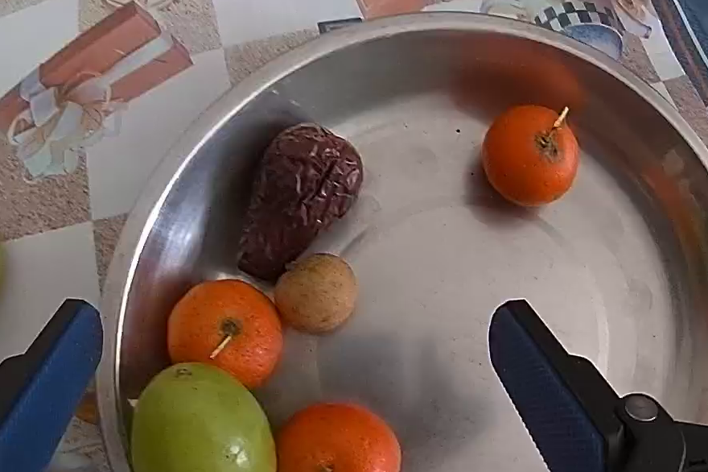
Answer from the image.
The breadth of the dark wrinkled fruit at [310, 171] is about 2.9 cm.
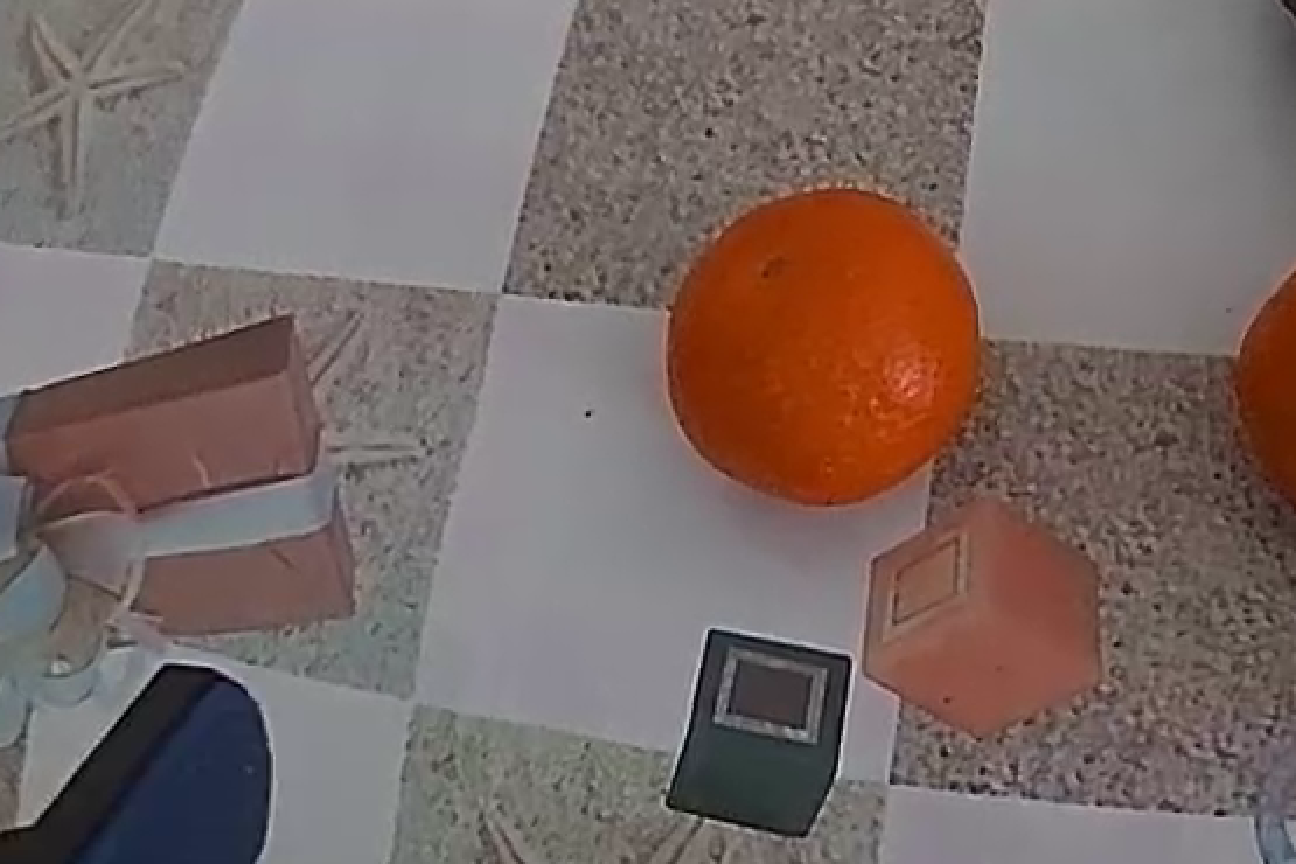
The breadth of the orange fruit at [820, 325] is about 3.7 cm.
